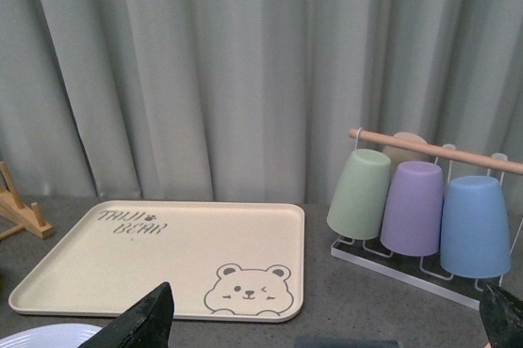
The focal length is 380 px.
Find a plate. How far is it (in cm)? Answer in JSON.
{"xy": [228, 258], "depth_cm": 56.8}
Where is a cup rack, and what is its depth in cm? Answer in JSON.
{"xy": [368, 255], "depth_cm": 56.1}
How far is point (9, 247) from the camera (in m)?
0.596
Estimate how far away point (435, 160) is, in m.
0.493
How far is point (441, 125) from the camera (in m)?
0.677
